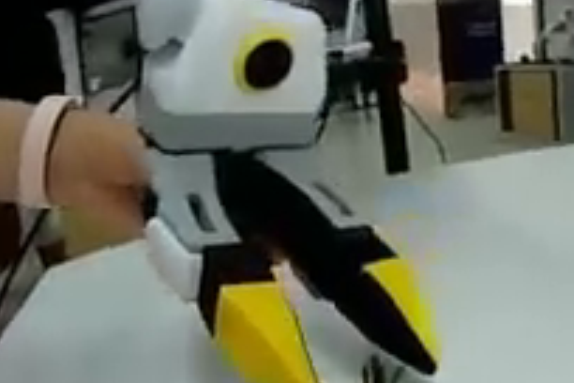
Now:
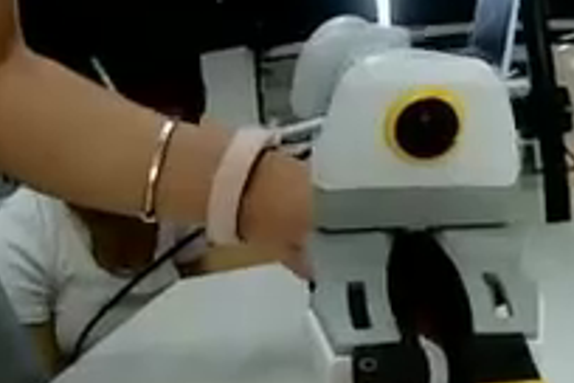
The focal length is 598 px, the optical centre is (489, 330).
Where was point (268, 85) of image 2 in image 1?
[89, 46]
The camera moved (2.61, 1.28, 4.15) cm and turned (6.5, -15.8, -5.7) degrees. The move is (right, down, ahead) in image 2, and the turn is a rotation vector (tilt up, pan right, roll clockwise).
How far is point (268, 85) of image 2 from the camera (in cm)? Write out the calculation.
In image 1: (89, 46)
Lens distortion: too large to triangulate
Depth by eye ≈ 550.1 cm
